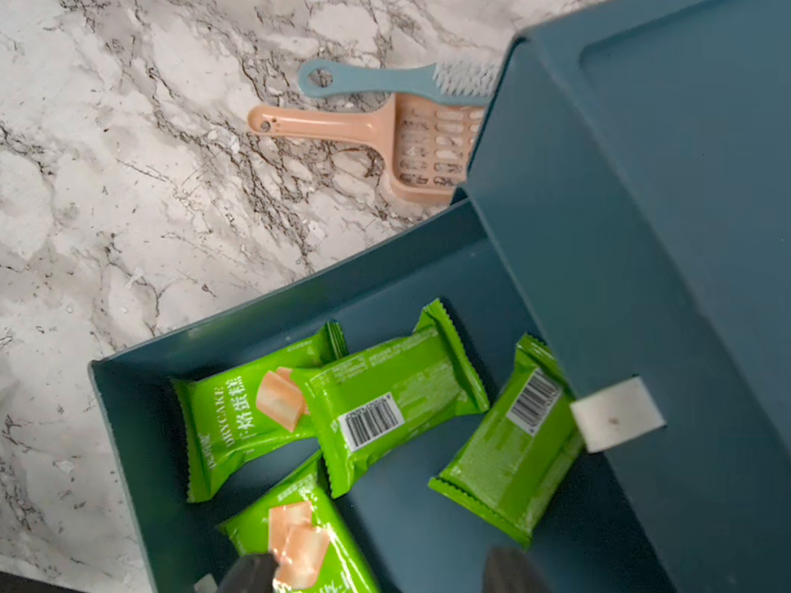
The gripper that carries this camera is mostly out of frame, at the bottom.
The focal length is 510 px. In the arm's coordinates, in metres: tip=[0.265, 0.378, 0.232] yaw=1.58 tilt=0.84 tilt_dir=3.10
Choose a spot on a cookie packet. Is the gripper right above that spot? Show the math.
Cookie packet: pixel (503, 476)
Going straight down, the gripper lands at: (351, 545)
Offset right in the image ≈ 0.065 m
Offset up in the image ≈ 0.026 m
Image right, in the arm's axes = (cos(yaw), sin(yaw)) = (cos(1.58), sin(1.58)) = (-0.009, 1.000)
Image up, in the arm's axes = (-sin(yaw), cos(yaw)) = (-1.000, -0.009)
Move = offset right × image right + offset up × image up = 0.065 × (-0.009, 1.000) + 0.026 × (-1.000, -0.009) = (-0.027, 0.065) m
Target = tip + move = (0.265, 0.378) + (-0.027, 0.065) = (0.238, 0.443) m
Distance to move = √((-0.027)² + 0.065²) = 0.070 m
Lined up (within 0.02 m)? 0.070 ≥ 0.02, so no
